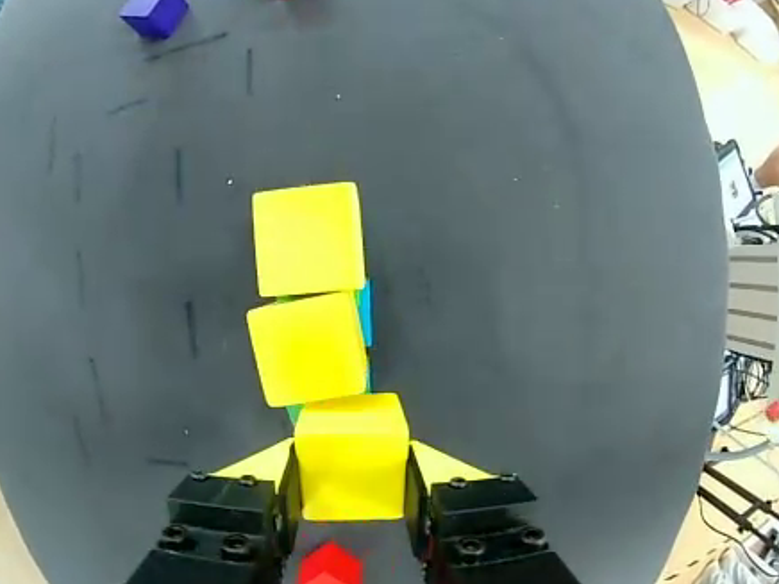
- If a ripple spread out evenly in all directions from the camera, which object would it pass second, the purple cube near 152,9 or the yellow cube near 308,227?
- The purple cube
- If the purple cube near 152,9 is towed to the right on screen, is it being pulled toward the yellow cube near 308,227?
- Yes
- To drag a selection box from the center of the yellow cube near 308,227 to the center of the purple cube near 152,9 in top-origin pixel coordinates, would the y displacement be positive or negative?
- Negative
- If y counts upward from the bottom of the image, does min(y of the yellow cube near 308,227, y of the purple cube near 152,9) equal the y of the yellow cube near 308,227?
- Yes
